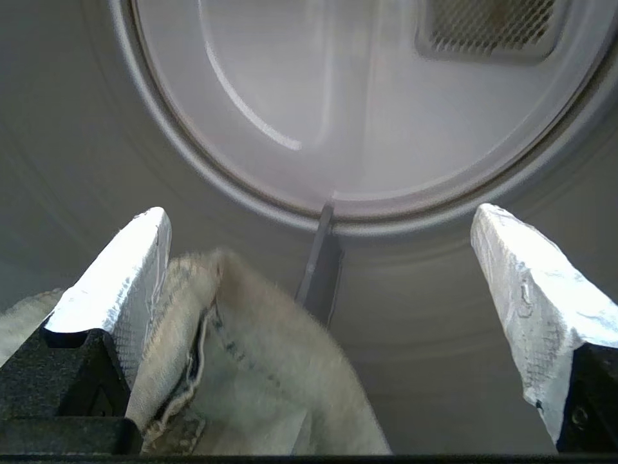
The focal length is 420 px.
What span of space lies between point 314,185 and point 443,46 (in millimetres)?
266

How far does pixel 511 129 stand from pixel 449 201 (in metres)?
0.122

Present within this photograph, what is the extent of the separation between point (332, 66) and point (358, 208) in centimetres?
21.3

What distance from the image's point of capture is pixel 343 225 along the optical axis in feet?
2.188

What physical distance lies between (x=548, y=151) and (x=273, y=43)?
0.399m

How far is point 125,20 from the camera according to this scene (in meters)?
0.577

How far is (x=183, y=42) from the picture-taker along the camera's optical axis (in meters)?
0.602

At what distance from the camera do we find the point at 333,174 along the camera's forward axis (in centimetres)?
66.9

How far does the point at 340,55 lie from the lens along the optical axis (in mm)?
598

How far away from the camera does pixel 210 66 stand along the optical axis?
618 mm

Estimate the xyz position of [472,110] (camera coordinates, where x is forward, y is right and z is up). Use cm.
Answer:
(57.4, 21.7, 16.2)

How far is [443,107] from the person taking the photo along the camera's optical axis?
0.589 meters

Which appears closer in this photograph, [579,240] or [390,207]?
[579,240]

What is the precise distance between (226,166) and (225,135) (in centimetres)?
4.9

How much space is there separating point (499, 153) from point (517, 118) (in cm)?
5.2

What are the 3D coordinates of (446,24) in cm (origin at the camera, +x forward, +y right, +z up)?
(52.7, 16.8, 25.5)

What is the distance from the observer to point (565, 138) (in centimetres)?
51.9

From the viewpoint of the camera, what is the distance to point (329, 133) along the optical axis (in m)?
0.651

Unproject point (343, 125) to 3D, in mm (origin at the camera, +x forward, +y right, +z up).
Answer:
(639, 51, 159)

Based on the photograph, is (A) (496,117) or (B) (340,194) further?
(B) (340,194)
